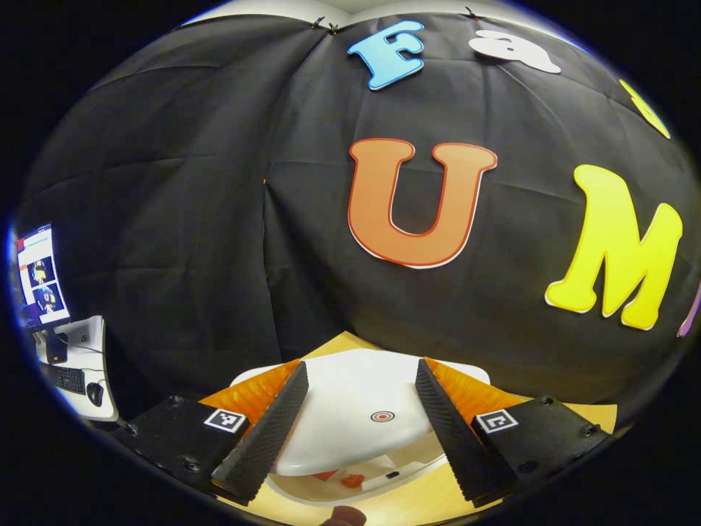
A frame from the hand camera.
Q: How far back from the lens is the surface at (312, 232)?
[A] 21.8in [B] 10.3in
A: A
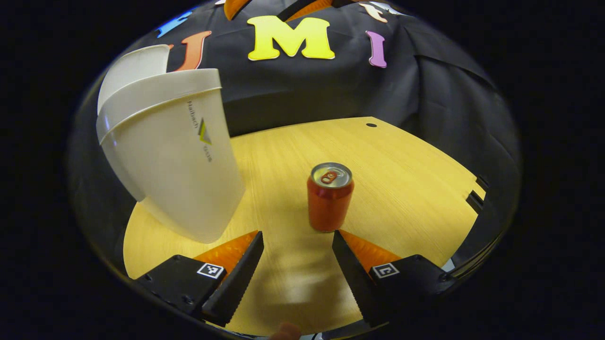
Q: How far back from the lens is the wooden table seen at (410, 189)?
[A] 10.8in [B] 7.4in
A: A
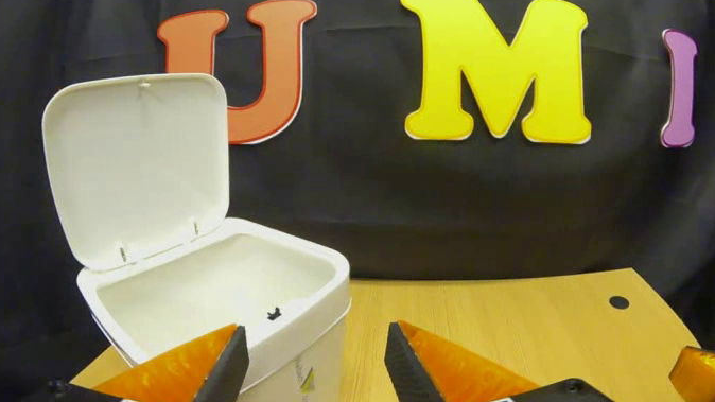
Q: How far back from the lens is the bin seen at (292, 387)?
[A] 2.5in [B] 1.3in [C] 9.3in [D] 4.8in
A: C
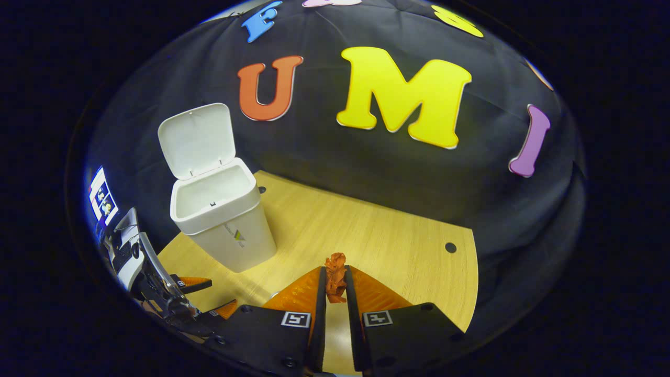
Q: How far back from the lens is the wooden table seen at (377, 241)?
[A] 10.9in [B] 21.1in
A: B
